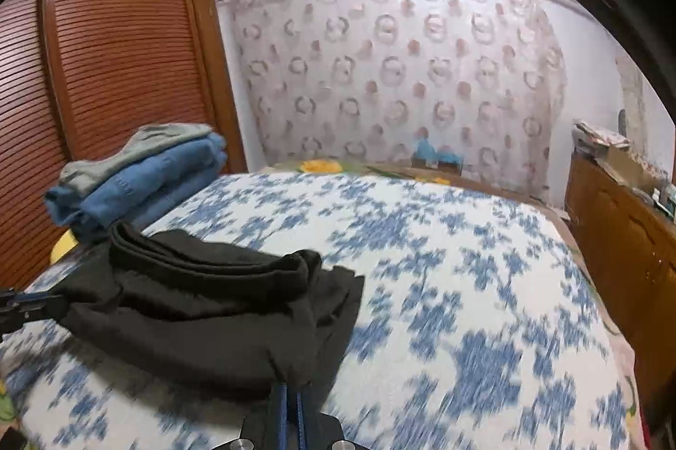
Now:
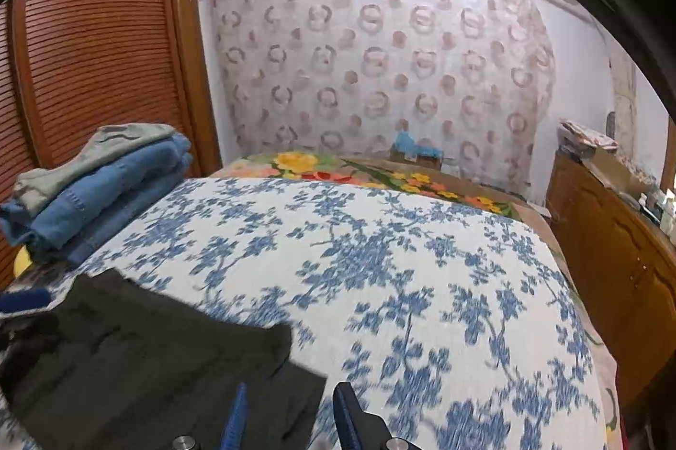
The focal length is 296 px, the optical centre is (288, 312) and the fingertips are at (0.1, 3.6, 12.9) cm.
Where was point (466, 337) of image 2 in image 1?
[474, 288]
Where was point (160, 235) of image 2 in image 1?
[202, 217]
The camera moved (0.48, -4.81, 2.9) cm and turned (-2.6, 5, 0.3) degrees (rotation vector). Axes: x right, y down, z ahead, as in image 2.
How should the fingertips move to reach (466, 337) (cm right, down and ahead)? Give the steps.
In image 1: (474, 288)
Lens distortion: too large to triangulate
Depth by eye: about 17.7 cm
Right of the camera: about 12.2 cm
Down from the camera: about 1.7 cm
From the fingertips = (right, down, depth) - fingertips = (12.2, 1.7, 17.7) - (0.1, 3.6, 12.9) = (12.1, -1.9, 4.8) cm
Between the fingers? no
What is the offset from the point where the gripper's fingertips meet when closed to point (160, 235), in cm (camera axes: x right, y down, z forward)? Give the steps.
In image 1: (202, 217)
Lens distortion: noticeable, but triangulation still works here
With the camera's turn undone = (202, 217) rotated by (2.6, -5, -0.3) degrees = (171, 199)
Shift in y = 199 - 235 = -36 px
Pixels from centre = 199 - 312 = -113 px
Depth = (focal length * move down - pixels from centre * move ahead) / shift = (296 * (-4.81) - (-113) * 2.9) / (-36) = (-1423.76 - (-327.7)) / (-36) = -1096.06 / (-36) = 30.4 cm
Right of the camera: about -14.4 cm
Down from the camera: about -8.7 cm
From the fingertips = (right, down, depth) - fingertips = (-14.4, -8.7, 30.4) - (0.1, 3.6, 12.9) = (-14.5, -12.3, 17.5) cm
Between the fingers? no
